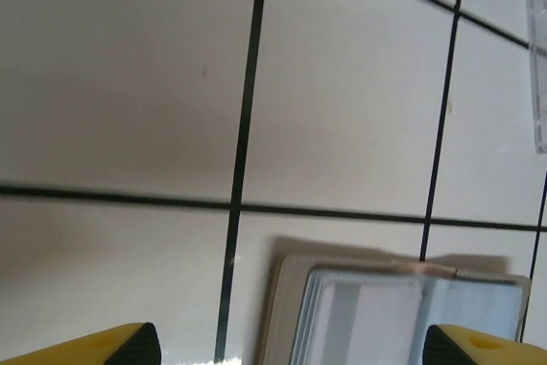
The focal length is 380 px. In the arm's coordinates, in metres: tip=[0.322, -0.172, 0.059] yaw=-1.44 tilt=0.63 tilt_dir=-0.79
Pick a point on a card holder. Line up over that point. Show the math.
Card holder: pixel (393, 345)
Going straight down, the gripper lands at: (221, 286)
Error right in the picture: about 0.075 m
Error up in the picture: about -0.036 m
Picture right, in the arm's axes = (cos(yaw), sin(yaw)) = (cos(-1.44), sin(-1.44)) = (0.130, -0.991)
Picture up, in the arm's axes = (-sin(yaw), cos(yaw)) = (0.991, 0.130)
Move = error right * picture right + error up * picture up = 0.075 * (0.130, -0.991) + (-0.036) * (0.991, 0.130) = (-0.026, -0.079) m
New position = tip + move = (0.322, -0.172) + (-0.026, -0.079) = (0.296, -0.251) m
Distance to move = sqrt((-0.026)^2 + (-0.079)^2) = 0.083 m
Lined up already (within 0.02 m)? 0.083 >= 0.02, so no
